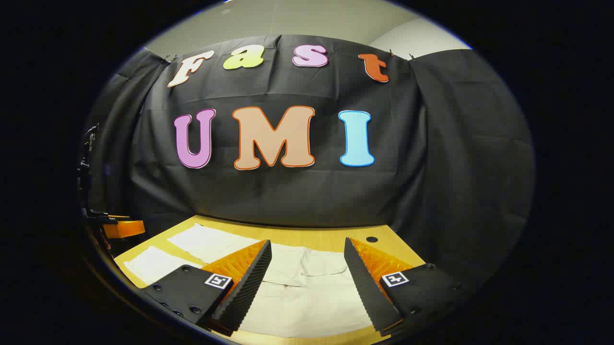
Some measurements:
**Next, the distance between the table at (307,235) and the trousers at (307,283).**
~28.0 cm

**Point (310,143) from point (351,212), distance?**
~36.9 cm

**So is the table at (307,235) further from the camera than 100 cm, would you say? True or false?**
False

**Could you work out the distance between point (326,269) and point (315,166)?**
~40.8 cm

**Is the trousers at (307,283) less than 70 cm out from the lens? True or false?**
True

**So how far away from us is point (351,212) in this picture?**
~62.5 cm

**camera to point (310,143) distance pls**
~56.0 cm

